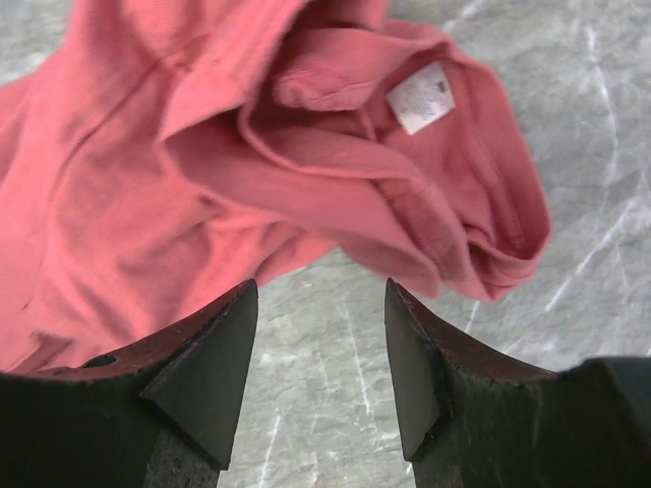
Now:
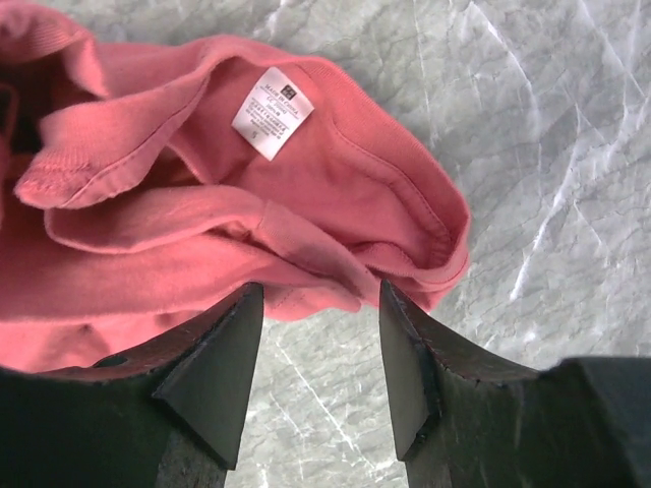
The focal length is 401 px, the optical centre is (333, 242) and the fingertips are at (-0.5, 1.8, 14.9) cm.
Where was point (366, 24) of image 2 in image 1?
[517, 55]
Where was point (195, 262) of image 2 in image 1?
[343, 199]
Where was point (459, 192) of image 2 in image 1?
[547, 209]
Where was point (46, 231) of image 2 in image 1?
[241, 122]
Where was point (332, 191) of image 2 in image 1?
[444, 177]
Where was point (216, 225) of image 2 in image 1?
[384, 177]
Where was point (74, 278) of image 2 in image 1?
[241, 171]
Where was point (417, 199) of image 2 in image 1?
[507, 207]
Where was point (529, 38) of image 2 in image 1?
[627, 107]
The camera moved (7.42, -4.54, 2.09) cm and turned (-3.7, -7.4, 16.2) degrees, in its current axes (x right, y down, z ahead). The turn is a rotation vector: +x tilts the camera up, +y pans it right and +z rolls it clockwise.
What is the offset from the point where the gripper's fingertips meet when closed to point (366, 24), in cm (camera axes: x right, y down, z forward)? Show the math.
Match in image 1: (517, 55)
Lens distortion: small
Corrected for the turn = (517, 55) rotated by (3.7, 7.4, -16.2) degrees = (520, -48)
Disparity in x = 520 − 366 = 154 px
Pixels from centre = 520 − 333 = 187 px
Depth = (focal length × move right − pixels from centre × move ahead) ÷ disparity = (401 × 7.42 − 187 × 2.09) ÷ 154 = (2975.42 − 390.83) ÷ 154 = 2584.59 ÷ 154 = 16.8 cm
Right of the camera = (x − centre x) × depth ÷ focal length = (366 − 333) × 16.8 ÷ 401 = 1.4 cm
Down from the camera = (y − centre y) × depth ÷ focal length = (24 − 242) × 16.8 ÷ 401 = -9.1 cm
From the fingertips = (right, down, depth) − fingertips = (1.4, -9.1, 16.8) − (-0.5, 1.8, 14.9) = (1.9, -10.9, 1.9) cm
Between the fingers? no
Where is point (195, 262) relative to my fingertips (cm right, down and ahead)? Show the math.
Match in image 1: (343, 199)
Lens distortion: small
Corrected for the turn = (343, 199) rotated by (3.7, 7.4, -16.2) degrees = (379, 164)
Disparity in x = 379 − 195 = 184 px
Pixels from centre = 379 − 333 = 46 px
Depth = (focal length × move right − pixels from centre × move ahead) ÷ disparity = (401 × 7.42 − 46 × 2.09) ÷ 184 = (2975.42 − 96.14) ÷ 184 = 2879.28 ÷ 184 = 15.6 cm
Right of the camera = (x − centre x) × depth ÷ focal length = (195 − 333) × 15.6 ÷ 401 = -5.4 cm
Down from the camera = (y − centre y) × depth ÷ focal length = (262 − 242) × 15.6 ÷ 401 = 0.8 cm
From the fingertips = (right, down, depth) − fingertips = (-5.4, 0.8, 15.6) − (-0.5, 1.8, 14.9) = (-4.9, -1.0, 0.7) cm
Between the fingers? maybe
